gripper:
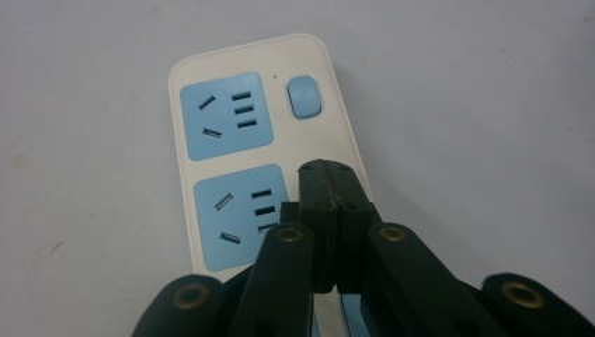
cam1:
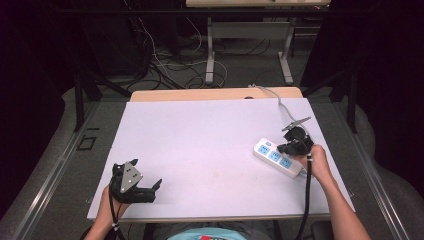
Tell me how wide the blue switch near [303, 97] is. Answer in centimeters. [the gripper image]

1.1

